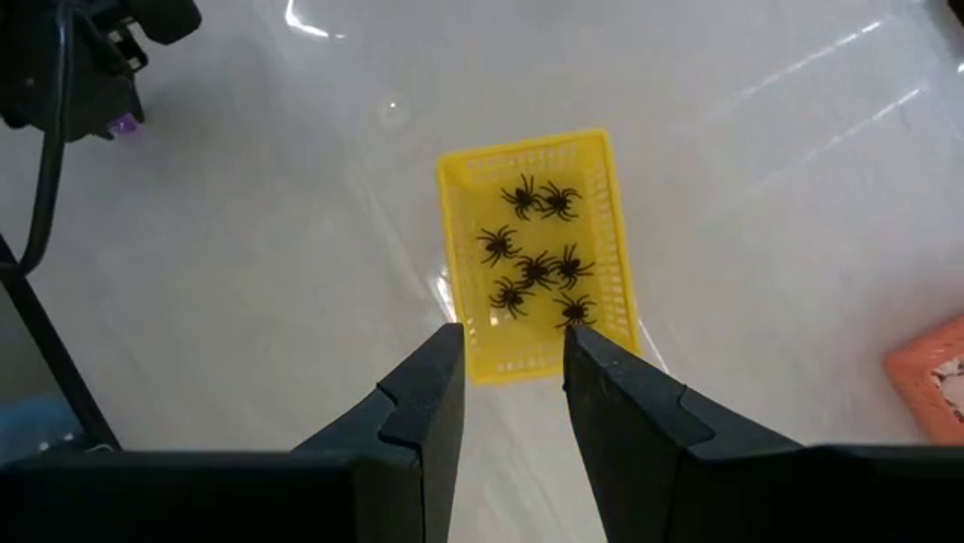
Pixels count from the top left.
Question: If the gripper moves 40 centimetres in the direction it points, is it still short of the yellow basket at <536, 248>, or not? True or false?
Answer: False

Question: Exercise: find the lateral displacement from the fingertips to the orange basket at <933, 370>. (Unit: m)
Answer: Close to 0.296 metres to the right.

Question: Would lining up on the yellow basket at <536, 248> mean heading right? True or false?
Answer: True

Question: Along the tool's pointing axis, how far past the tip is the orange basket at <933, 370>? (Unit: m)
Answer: 0.188 metres forward.

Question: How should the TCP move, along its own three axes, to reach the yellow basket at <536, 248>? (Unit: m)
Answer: Shift 0.032 metres to the right, 0.058 metres down and 0.254 metres forward.

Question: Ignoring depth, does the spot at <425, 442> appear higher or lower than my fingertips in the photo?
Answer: In the photo, the spot at <425, 442> appears lower than the fingertips.

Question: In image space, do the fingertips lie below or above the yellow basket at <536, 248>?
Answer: In the photo, the fingertips are below the yellow basket at <536, 248>.

